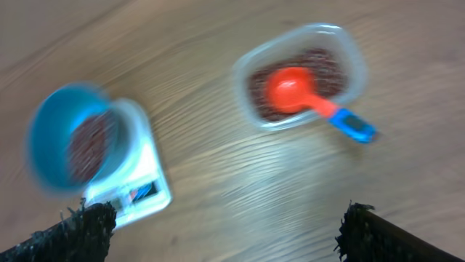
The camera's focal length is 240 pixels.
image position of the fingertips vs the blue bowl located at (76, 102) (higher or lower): Lower
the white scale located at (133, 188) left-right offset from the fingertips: 6.8in to the left
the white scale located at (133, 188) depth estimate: 16.1in
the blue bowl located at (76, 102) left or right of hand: Left
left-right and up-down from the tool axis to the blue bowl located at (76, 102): 10.7in to the left, then 2.2in down
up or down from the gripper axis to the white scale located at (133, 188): Down
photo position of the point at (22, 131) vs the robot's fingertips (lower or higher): Higher
